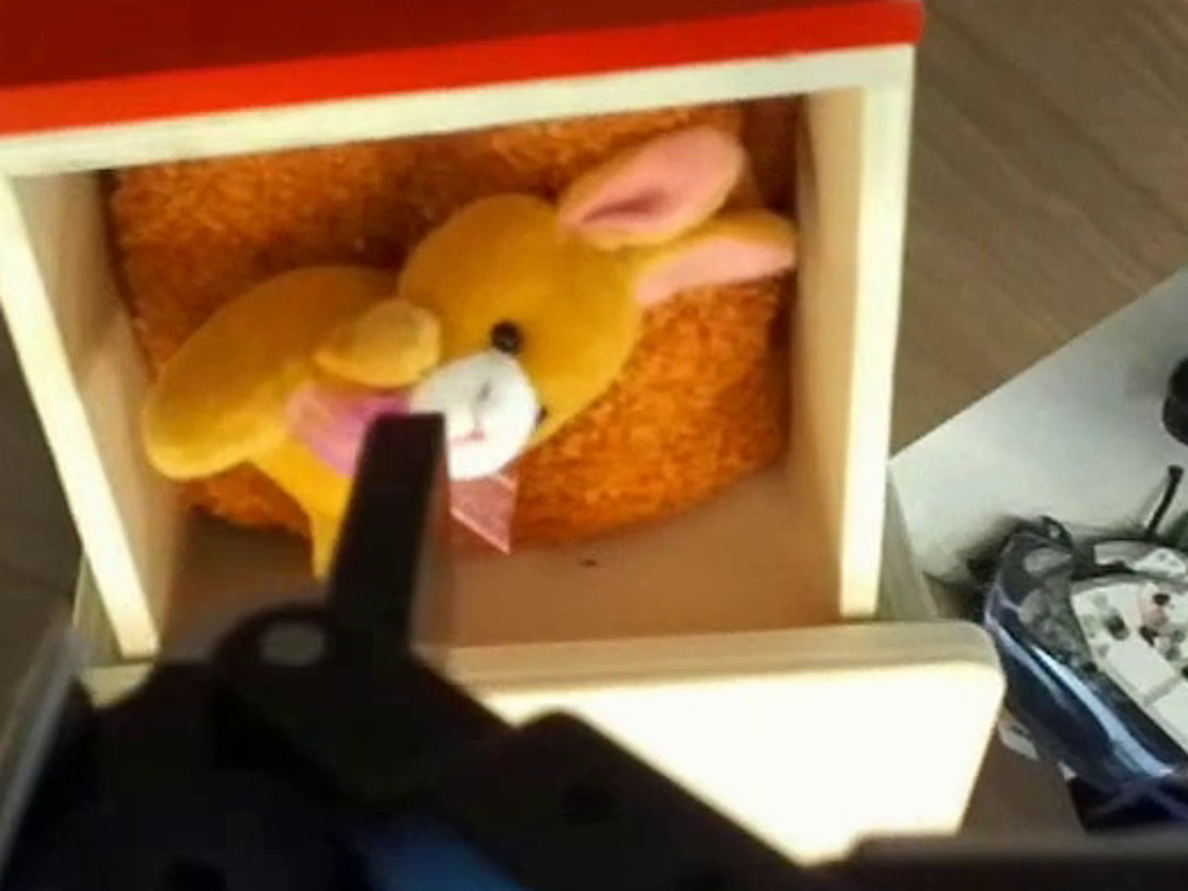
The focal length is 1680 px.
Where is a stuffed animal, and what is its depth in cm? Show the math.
Pixel: (481, 335)
Opposite edges: (199, 477), (734, 185)
Size in the image = √((734 - 199)² + (477 - 185)²) = 609 px
Real size ≈ 8.3 cm
Depth = focal length · real size / size in the image = 1680 · 8.3 / 609 = 22.9 cm
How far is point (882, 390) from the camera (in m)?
0.232
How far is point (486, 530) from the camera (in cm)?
26.1
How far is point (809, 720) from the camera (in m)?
0.258
